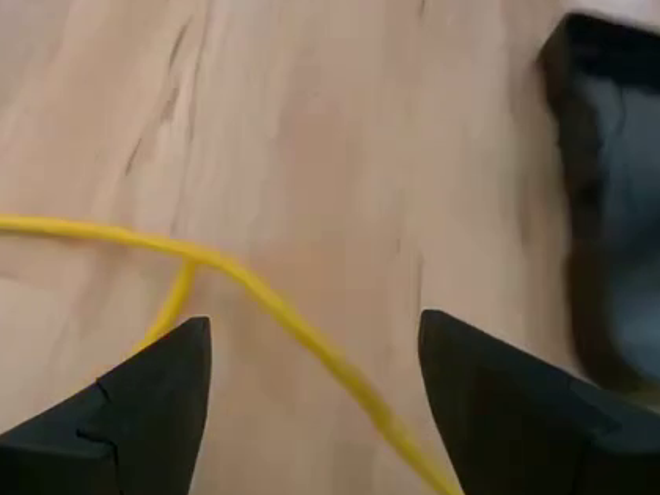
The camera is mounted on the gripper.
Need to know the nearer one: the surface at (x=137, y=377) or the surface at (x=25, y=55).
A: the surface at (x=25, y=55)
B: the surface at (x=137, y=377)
B: the surface at (x=137, y=377)
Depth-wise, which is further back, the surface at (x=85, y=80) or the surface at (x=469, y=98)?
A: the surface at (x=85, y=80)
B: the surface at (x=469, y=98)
B: the surface at (x=469, y=98)
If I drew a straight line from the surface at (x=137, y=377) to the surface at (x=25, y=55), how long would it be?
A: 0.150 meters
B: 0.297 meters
A: 0.150 meters
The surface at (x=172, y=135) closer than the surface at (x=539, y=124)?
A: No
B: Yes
B: Yes
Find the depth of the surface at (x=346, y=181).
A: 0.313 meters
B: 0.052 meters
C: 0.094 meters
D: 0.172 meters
D: 0.172 meters
